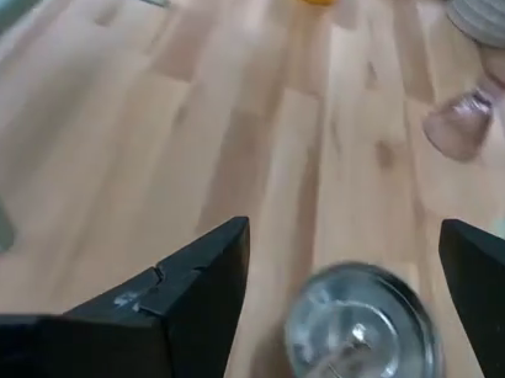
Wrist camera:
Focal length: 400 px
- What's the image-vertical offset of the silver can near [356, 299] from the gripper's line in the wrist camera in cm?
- Approximately 7.7cm down.
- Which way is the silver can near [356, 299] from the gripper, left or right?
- That's right.
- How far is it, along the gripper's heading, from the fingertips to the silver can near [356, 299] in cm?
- 7.7cm or so.
